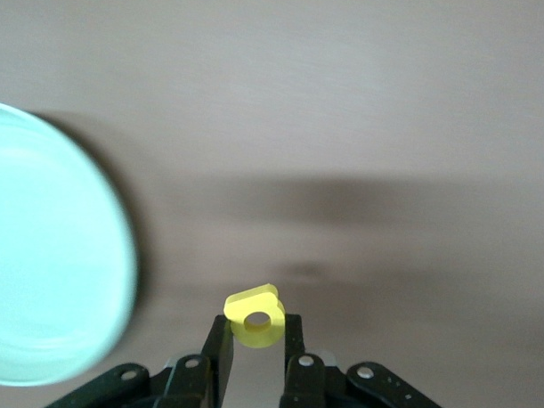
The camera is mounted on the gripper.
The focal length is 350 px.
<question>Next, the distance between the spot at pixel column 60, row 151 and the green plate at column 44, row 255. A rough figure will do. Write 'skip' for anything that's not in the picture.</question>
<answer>8 centimeters</answer>
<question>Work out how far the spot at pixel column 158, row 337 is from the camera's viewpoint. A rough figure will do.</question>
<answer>25 centimeters</answer>
